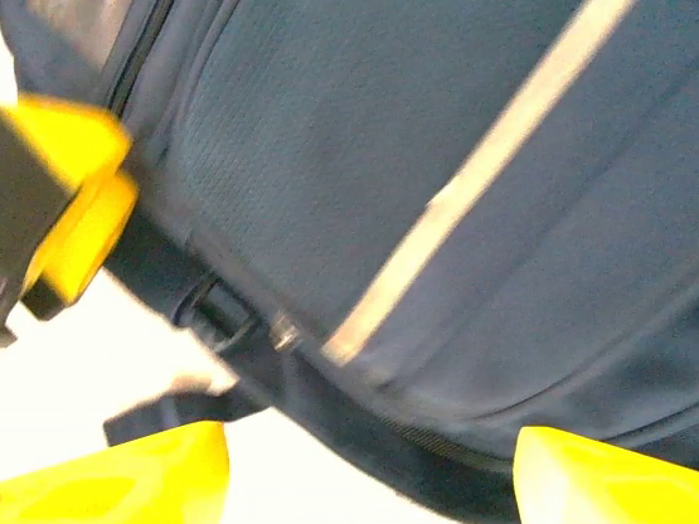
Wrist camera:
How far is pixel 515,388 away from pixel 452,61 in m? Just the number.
0.094

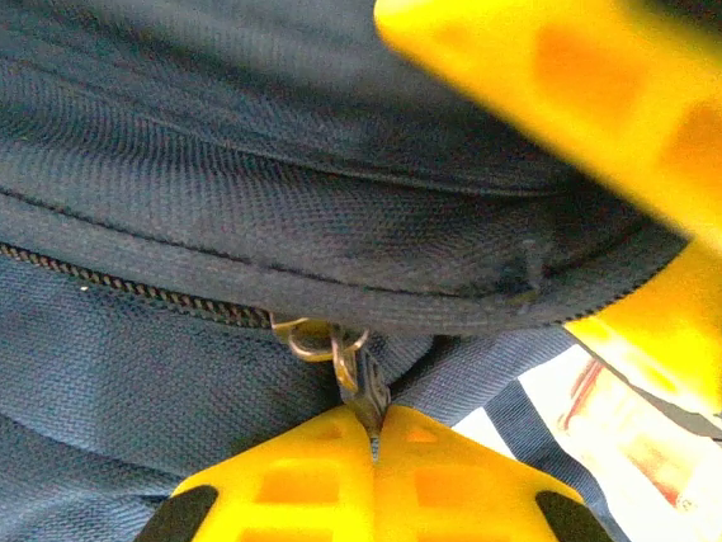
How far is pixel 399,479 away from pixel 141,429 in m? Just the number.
0.046

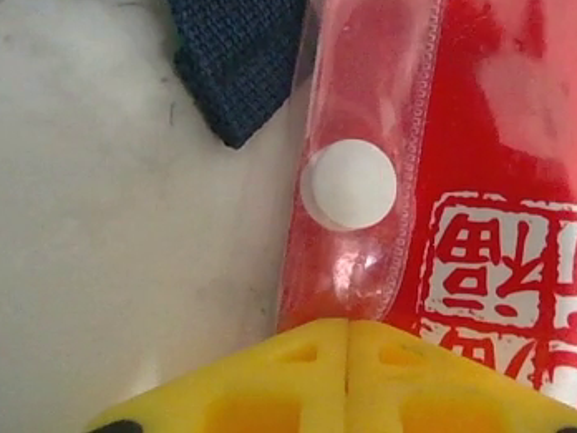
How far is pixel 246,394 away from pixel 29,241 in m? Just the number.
0.029

